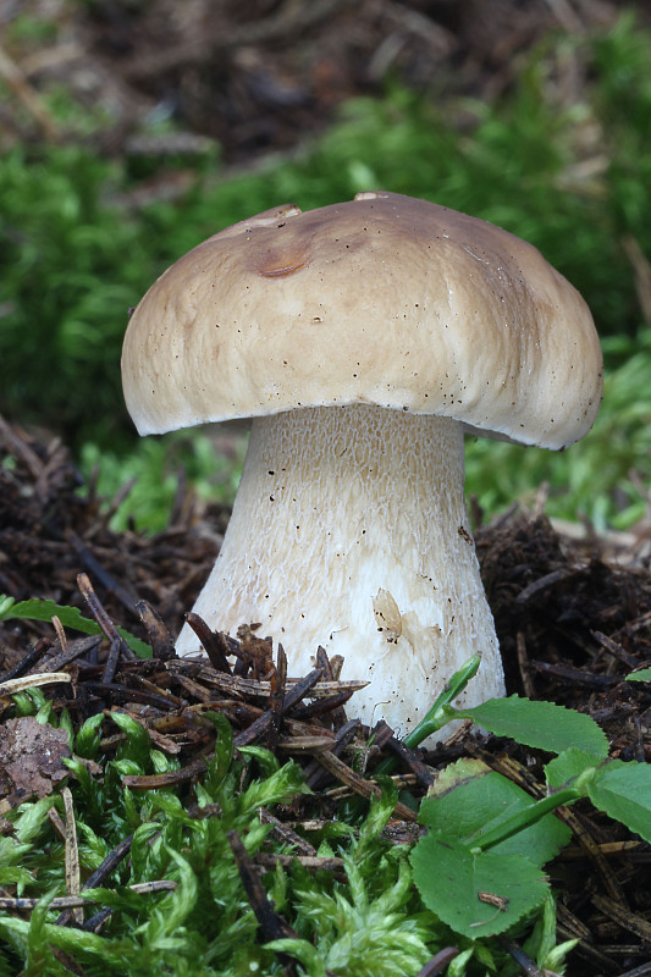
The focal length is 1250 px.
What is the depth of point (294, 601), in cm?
20.4
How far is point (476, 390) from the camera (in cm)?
18.5
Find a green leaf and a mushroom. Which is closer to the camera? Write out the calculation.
Green leaf: at (539, 724), depth ≈ 17.5 cm
Mushroom: at (364, 423), depth ≈ 20.4 cm
Depths: 17.5 < 20.4
Closer to the camera: green leaf
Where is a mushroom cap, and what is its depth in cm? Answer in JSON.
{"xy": [364, 324], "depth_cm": 17.9}
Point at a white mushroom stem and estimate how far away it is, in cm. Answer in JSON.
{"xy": [358, 556], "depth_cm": 20.4}
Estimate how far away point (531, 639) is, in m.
0.231
